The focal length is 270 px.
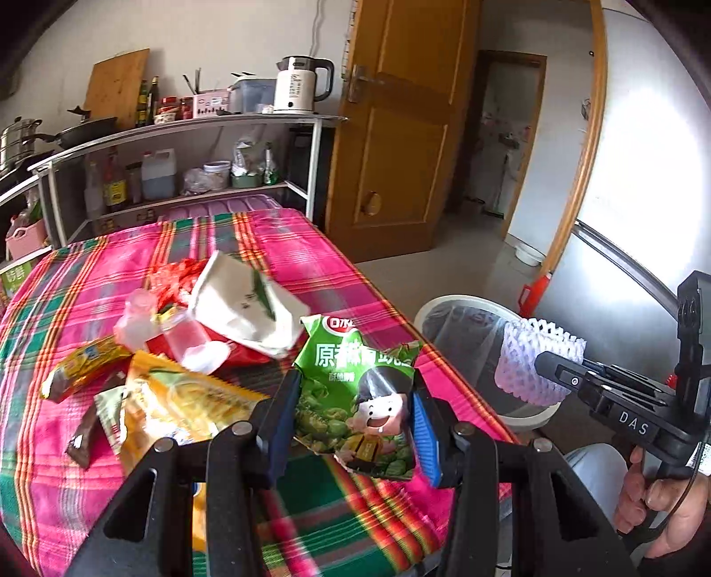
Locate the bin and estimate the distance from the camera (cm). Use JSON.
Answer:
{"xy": [449, 306], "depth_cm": 41.1}

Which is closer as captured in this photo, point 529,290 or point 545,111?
point 529,290

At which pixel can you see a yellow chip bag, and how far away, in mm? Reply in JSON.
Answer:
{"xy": [178, 409], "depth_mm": 132}

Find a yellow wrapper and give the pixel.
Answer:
(80, 369)

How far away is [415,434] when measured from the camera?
3.73 inches

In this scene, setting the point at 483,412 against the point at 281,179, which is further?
the point at 281,179

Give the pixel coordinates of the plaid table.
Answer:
(89, 275)

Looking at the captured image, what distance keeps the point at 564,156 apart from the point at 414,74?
158.3 cm

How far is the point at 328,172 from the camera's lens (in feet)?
3.691

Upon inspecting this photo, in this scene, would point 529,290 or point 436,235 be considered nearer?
point 529,290

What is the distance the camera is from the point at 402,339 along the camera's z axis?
0.856ft

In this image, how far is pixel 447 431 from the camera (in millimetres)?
74

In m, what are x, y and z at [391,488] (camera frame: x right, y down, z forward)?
(0.025, 0.114, 0.141)

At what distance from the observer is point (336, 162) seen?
3.396 feet

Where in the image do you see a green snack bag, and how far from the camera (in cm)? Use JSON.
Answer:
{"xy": [356, 391], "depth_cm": 11.2}

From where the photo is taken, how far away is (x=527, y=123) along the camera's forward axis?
2246mm

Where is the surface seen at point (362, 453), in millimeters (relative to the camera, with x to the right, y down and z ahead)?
(4, 57, 95)

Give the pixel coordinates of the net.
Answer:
(528, 364)

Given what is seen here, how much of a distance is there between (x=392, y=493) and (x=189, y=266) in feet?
0.838

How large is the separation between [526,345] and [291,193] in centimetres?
126.9

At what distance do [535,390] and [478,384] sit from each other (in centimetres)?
32.7

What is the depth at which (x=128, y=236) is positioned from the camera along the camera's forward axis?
1.195 ft

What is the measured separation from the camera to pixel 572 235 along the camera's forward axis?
1.730 ft
